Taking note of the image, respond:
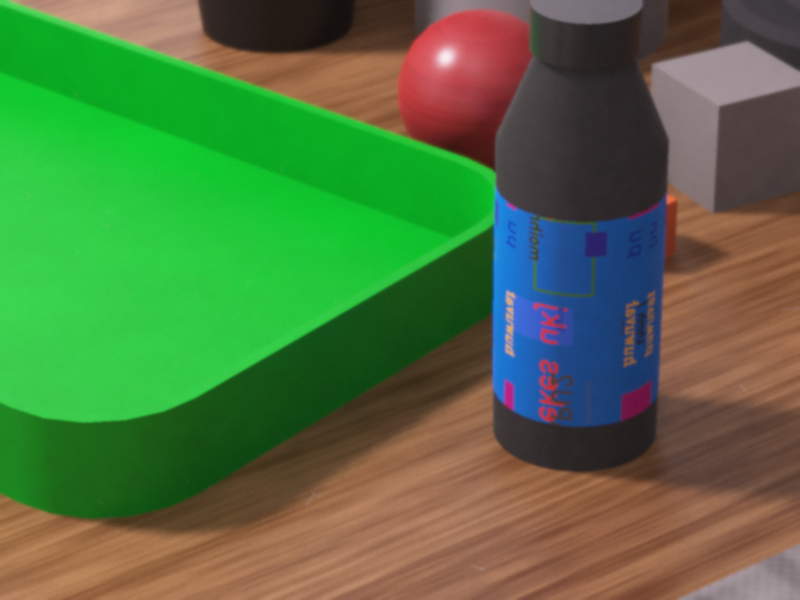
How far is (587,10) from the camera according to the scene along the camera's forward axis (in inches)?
28.06

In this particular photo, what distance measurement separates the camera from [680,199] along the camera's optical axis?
0.91 metres

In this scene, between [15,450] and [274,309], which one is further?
[274,309]

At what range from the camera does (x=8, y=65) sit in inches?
39.23

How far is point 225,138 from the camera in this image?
3.064 feet

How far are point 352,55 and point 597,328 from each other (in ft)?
1.01

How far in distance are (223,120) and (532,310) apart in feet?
0.73

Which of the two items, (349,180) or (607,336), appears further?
(349,180)

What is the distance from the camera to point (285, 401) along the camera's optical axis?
0.77 meters

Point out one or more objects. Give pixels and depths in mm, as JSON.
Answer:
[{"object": "bottle", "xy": [579, 244], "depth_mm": 726}, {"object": "ball", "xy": [463, 81], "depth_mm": 892}]

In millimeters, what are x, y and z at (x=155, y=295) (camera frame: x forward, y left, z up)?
(848, 77, 1)

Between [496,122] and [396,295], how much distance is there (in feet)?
0.38

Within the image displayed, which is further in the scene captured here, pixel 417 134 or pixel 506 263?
pixel 417 134

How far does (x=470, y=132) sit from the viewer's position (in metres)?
0.90

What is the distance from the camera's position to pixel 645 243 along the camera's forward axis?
73.4 cm

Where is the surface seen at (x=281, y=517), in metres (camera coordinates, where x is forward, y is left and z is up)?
(0.741, 0.033, -0.060)

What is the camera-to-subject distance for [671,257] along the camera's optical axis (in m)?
0.87
